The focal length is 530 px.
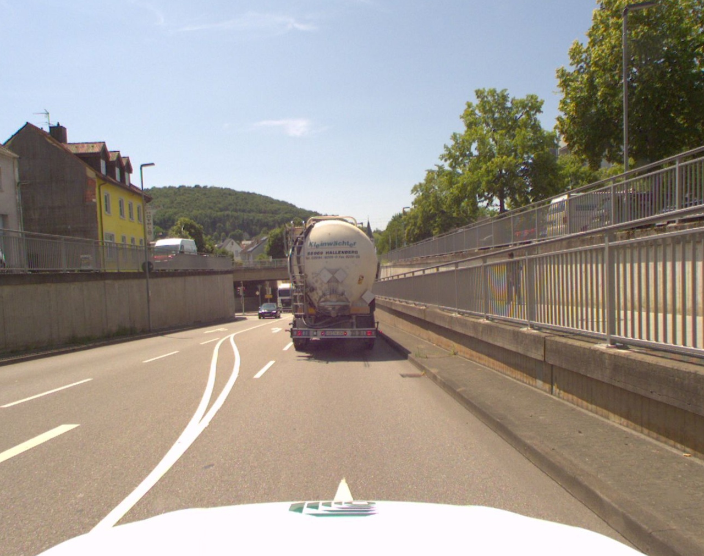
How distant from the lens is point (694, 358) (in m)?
4.89

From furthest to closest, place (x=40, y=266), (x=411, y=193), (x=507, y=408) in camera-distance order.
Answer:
(x=411, y=193) > (x=40, y=266) > (x=507, y=408)

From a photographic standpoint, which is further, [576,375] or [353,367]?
[353,367]

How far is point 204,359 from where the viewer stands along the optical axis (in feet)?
46.6

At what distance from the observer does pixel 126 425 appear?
6.53 meters

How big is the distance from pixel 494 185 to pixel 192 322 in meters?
20.9

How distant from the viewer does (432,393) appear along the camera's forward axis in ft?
28.4

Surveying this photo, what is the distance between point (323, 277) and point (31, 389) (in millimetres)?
7231

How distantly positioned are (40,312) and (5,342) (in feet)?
6.60

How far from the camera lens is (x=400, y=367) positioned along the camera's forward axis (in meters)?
12.1

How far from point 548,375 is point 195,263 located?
32.8 metres

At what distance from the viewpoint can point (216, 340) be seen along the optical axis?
21380 millimetres

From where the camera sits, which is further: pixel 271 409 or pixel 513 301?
pixel 513 301

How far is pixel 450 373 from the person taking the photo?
9.82 meters

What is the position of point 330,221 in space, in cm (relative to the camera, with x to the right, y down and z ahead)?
(-62, -150, 1462)

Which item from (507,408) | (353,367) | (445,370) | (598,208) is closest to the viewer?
(507,408)

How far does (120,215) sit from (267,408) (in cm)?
4238

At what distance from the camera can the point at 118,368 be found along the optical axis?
12151 mm

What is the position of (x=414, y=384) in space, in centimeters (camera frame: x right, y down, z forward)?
(110, 189, 956)

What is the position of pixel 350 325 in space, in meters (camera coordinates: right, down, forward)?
(-0.08, 1.32, 14.71)

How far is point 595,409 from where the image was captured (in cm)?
615

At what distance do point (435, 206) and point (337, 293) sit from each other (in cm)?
3324
